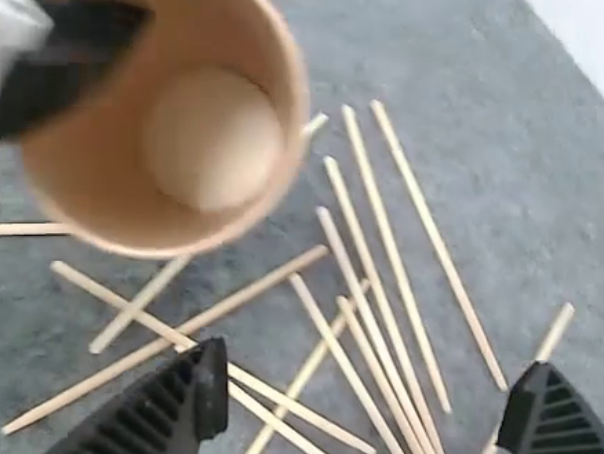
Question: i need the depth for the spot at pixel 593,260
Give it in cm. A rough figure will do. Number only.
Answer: 43

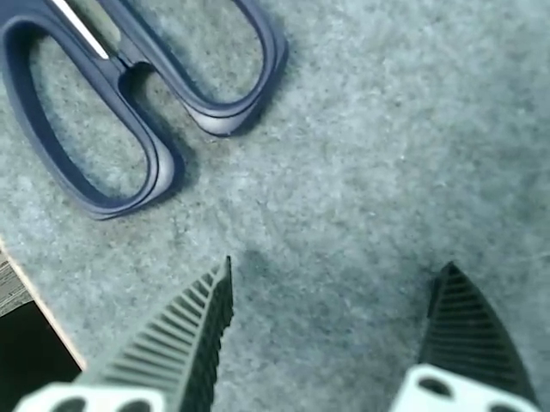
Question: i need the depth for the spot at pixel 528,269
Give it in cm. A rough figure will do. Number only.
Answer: 11

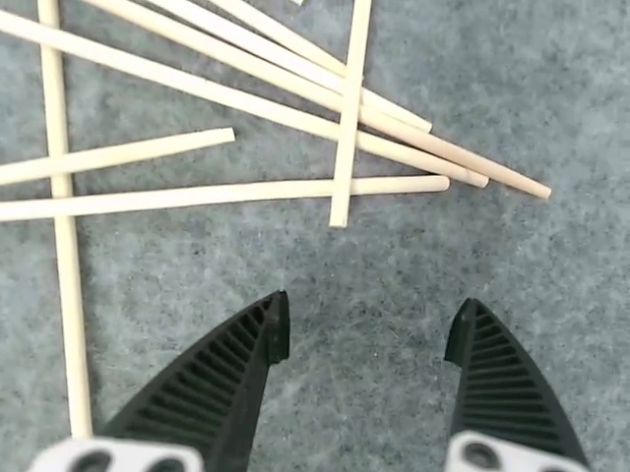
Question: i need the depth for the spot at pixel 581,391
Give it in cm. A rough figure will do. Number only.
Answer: 17

